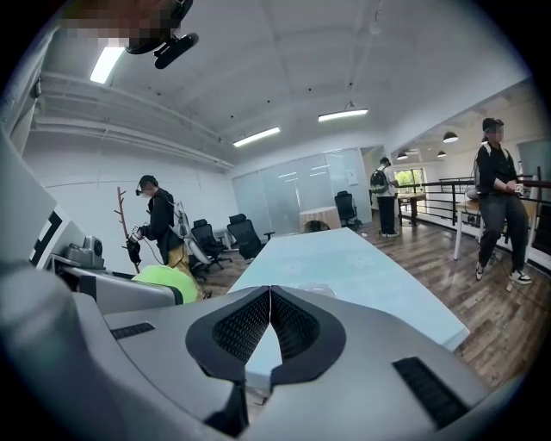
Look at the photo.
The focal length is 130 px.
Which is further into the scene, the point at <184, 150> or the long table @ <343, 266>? point at <184, 150>
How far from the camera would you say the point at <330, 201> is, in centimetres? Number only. 376.9
